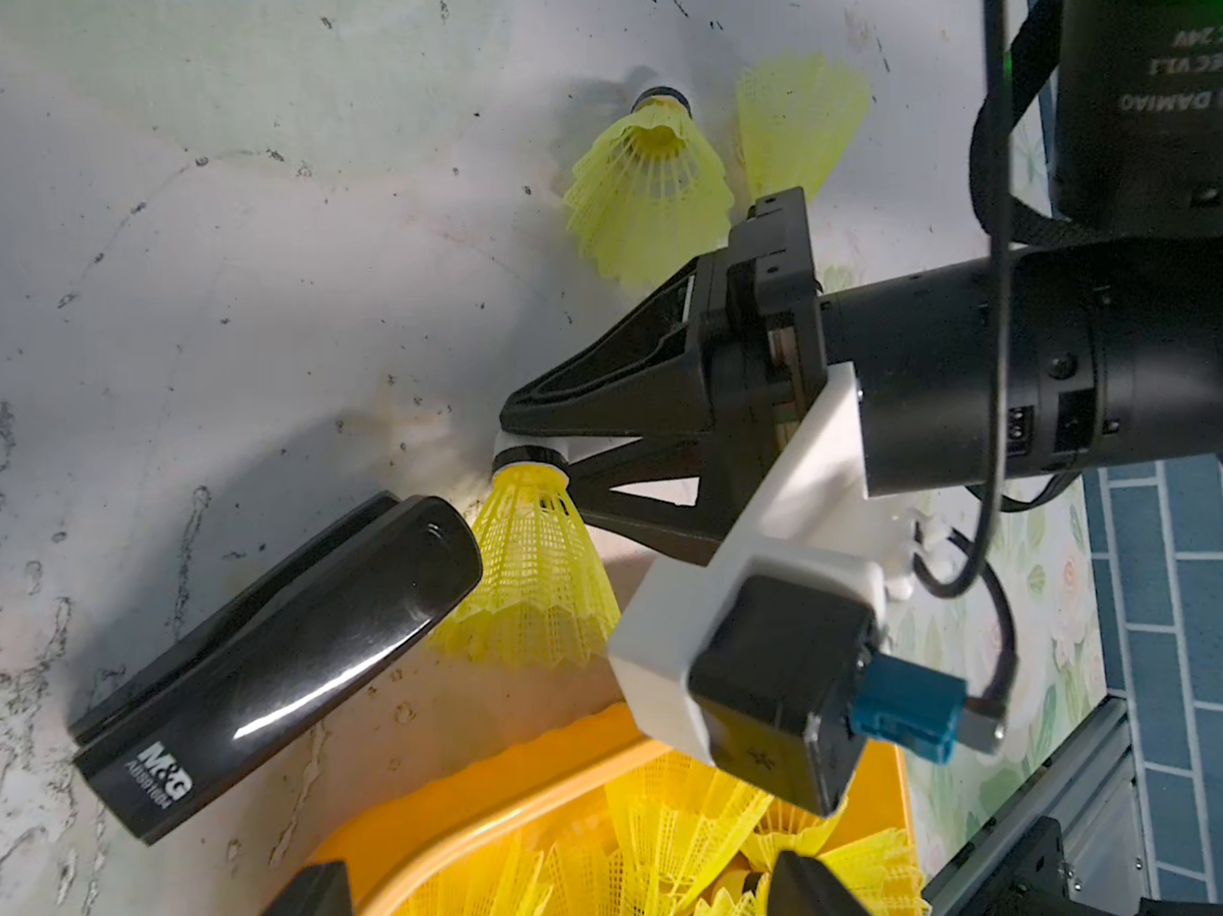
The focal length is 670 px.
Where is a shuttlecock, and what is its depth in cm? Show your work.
Location: (650, 198)
Edge pixels: (573, 235), (714, 149)
Apparent span = sqrt((714 - 573)**2 + (235 - 149)**2) = 165 px
Real span ~ 6.5 cm
Distance = focal length * real span / apparent span = 670 * 6.5 / 165 = 26.4 cm
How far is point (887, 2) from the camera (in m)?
0.439
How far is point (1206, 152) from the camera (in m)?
0.110
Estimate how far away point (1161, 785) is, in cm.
62.4
